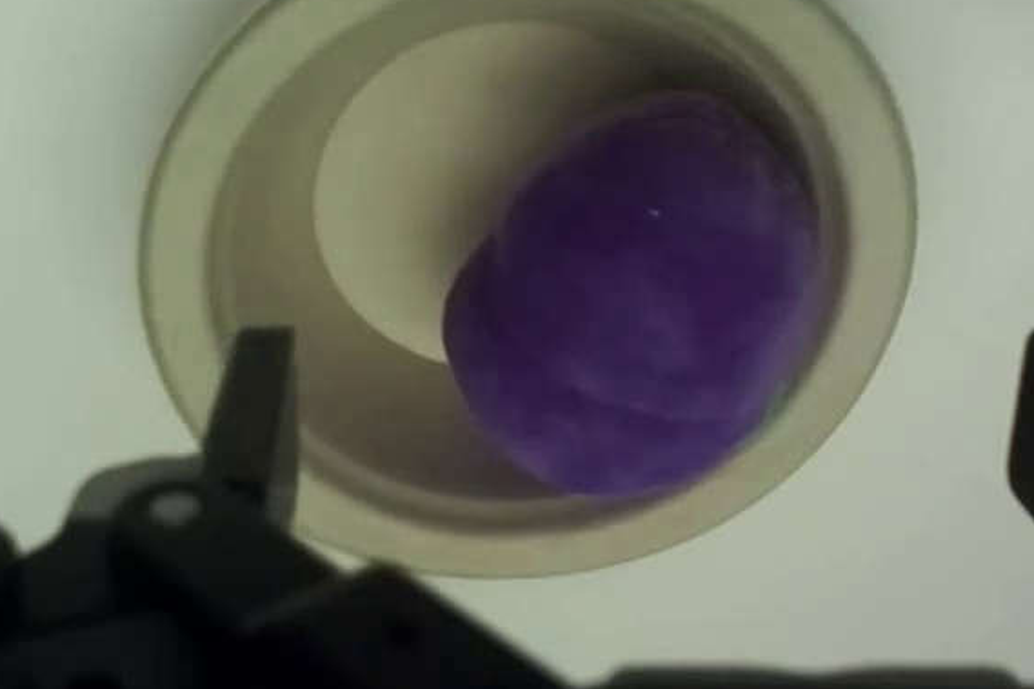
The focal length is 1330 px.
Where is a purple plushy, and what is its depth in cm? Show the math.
Location: (636, 289)
Opposite edges: (501, 445), (787, 159)
Size in pixels = sqrt((787 - 501)**2 + (445 - 159)**2) = 404 px
Actual size ~ 8.1 cm
Distance from the camera = focal length * actual size / size in pixels = 1330 * 8.1 / 404 = 26.7 cm
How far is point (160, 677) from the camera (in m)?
0.113
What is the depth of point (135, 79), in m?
0.291
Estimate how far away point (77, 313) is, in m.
0.317
